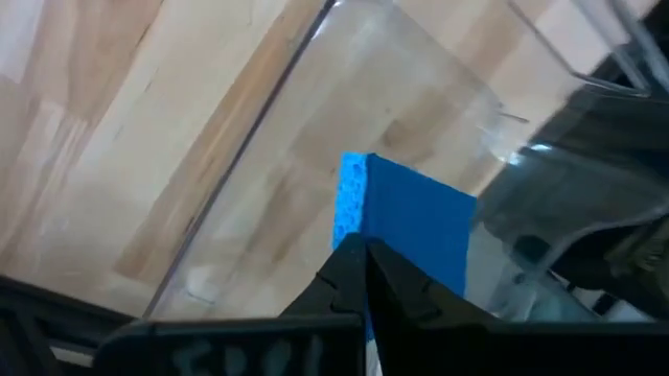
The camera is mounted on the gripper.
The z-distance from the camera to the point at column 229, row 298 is 25 cm.
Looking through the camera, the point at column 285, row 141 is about 20 cm away.
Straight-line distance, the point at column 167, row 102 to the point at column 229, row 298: 14 cm.
